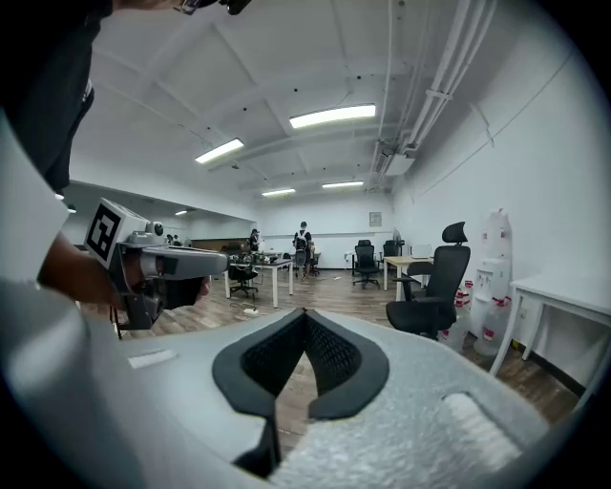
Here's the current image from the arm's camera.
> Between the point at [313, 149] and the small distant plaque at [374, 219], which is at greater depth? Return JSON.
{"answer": "small distant plaque at [374, 219]"}
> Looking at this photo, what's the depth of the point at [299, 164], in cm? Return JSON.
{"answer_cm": 393.2}
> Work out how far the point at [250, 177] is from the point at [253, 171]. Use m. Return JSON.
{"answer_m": 0.509}
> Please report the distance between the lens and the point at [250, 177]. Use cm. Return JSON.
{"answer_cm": 450.1}
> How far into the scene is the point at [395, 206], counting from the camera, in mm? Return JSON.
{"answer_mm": 4364}
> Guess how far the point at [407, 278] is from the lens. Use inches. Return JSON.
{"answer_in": 50.3}
